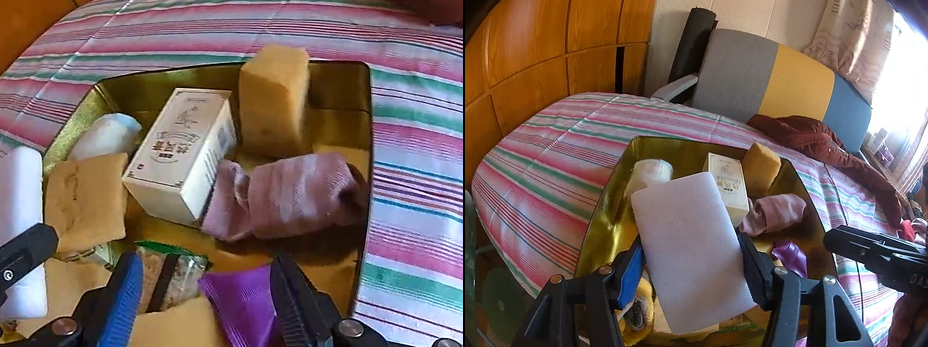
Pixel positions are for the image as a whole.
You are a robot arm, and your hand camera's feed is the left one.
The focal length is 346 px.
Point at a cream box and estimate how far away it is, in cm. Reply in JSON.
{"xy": [189, 154], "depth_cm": 22.9}
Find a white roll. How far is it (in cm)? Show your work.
Location: (108, 134)
Edges: (78, 138), (141, 131)
Apparent size = sqrt((141 - 78)^2 + (138 - 131)^2) = 63 px
Real size ≈ 5.8 cm
Depth = focal length * real size / apparent size = 346 * 5.8 / 63 = 31.9 cm
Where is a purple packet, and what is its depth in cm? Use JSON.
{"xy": [242, 310], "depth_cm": 16.7}
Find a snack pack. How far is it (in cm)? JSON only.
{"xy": [172, 271], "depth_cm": 21.5}
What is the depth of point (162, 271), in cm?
21.7
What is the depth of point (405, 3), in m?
0.301
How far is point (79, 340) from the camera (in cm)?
7.2
